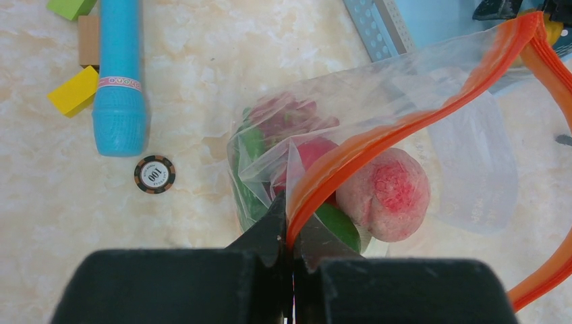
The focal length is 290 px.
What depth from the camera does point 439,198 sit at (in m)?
0.36

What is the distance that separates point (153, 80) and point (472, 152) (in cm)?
39.9

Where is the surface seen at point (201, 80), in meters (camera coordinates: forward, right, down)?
(0.316, -0.097, -0.088)

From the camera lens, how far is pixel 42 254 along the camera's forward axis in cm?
27.5

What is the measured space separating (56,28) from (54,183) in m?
0.16

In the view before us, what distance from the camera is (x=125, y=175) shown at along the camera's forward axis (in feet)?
0.96

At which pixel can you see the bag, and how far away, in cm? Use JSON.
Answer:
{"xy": [472, 169], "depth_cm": 38.1}

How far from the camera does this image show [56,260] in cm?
27.7

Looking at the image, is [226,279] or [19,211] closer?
[226,279]

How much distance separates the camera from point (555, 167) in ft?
1.33

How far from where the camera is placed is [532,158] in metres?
0.40

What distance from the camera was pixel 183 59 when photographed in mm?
313

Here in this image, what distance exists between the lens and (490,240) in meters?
0.38

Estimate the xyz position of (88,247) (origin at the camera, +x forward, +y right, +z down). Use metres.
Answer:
(0.283, -0.198, 0.084)

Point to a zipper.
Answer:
(405, 121)

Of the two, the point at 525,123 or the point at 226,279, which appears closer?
the point at 226,279

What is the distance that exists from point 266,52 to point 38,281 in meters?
0.32

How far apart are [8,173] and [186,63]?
19.9 centimetres
